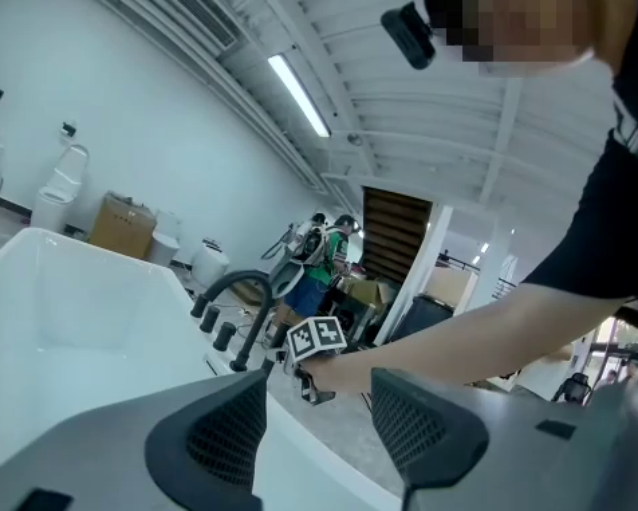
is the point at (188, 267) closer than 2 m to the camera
Nope.
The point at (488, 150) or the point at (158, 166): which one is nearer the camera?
The point at (488, 150).
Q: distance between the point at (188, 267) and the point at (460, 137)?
4.09 m.
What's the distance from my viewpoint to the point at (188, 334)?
0.55 m.
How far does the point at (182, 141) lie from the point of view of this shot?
2.27 m.
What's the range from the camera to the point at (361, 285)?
2.67 m.
